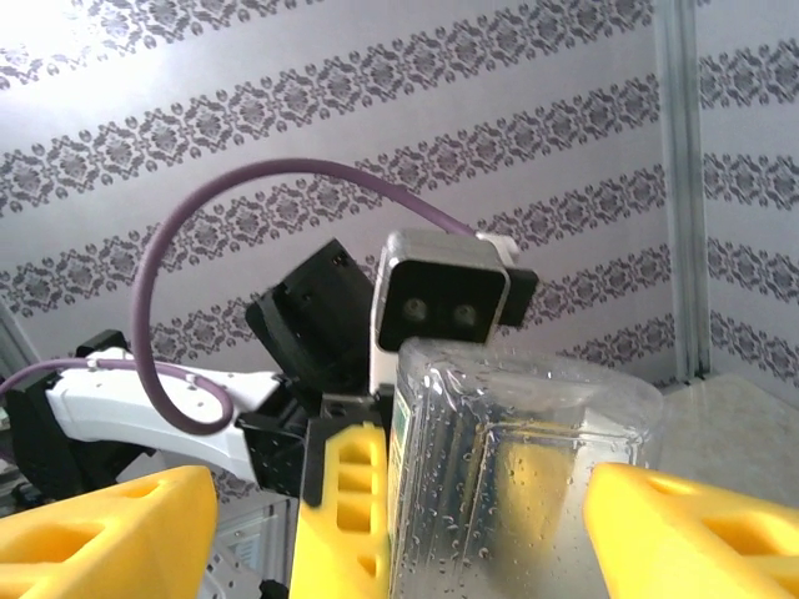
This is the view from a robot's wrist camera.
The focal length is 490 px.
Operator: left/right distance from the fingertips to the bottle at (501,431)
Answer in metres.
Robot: Approximately 0.023 m right.
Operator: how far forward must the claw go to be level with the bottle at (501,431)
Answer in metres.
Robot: Roughly 0.020 m.
